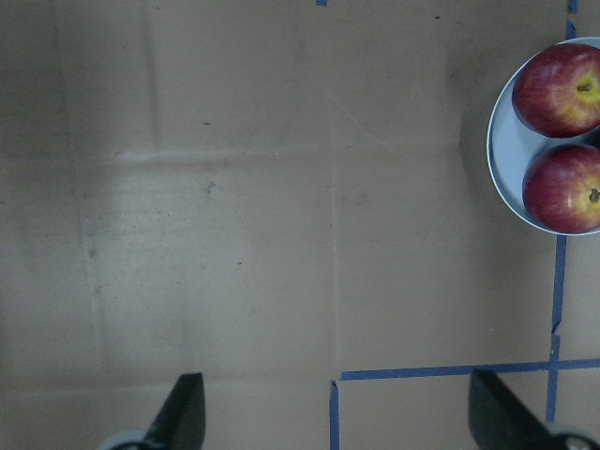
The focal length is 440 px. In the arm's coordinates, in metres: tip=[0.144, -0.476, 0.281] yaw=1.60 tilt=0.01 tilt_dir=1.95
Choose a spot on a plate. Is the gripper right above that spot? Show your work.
Plate: at (513, 144)
Going straight down, the gripper lands at: (312, 256)
Error right in the image ≈ 0.193 m
Error up in the image ≈ 0.106 m
Image right, in the arm's axes = (cos(yaw), sin(yaw)) = (cos(1.60), sin(1.60)) = (-0.029, 1.000)
Image up, in the arm's axes = (-sin(yaw), cos(yaw)) = (-1.000, -0.029)
Move = error right × image right + error up × image up = 0.193 × (-0.029, 1.000) + 0.106 × (-1.000, -0.029) = (-0.112, 0.190) m
Target = tip + move = (0.144, -0.476) + (-0.112, 0.190) = (0.032, -0.286) m
Distance to move = √((-0.112)² + 0.190²) = 0.221 m
Lined up (within 0.02 m)? 0.221 ≥ 0.02, so no
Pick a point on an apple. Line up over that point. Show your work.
Apple: at (557, 84)
Going straight down, the gripper lands at: (312, 256)
Error right in the image ≈ 0.196 m
Error up in the image ≈ 0.148 m
Image right, in the arm's axes = (cos(yaw), sin(yaw)) = (cos(1.60), sin(1.60)) = (-0.029, 1.000)
Image up, in the arm's axes = (-sin(yaw), cos(yaw)) = (-1.000, -0.029)
Move = error right × image right + error up × image up = 0.196 × (-0.029, 1.000) + 0.148 × (-1.000, -0.029) = (-0.154, 0.192) m
Target = tip + move = (0.144, -0.476) + (-0.154, 0.192) = (-0.010, -0.284) m
Distance to move = √((-0.154)² + 0.192²) = 0.246 m
Lined up to begin with (within 0.02 m)? 0.246 ≥ 0.02, so no
